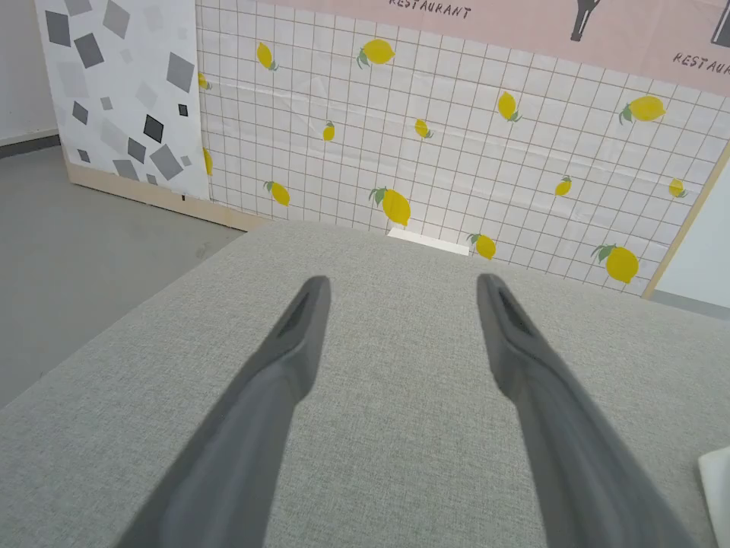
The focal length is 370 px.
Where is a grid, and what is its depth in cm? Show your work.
Position in the image: (475, 176)
Edge pixels: (201, 93), (695, 197)
Apparent size = √((695 − 201)² + (197 − 93)²) = 505 px
True size ≈ 125.3 cm
Distance from the camera = focal length × true size ÷ apparent size = 370 × 125.3 ÷ 505 = 91.8 cm
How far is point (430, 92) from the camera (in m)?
0.860
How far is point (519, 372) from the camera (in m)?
0.077
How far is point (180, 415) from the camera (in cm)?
23.3
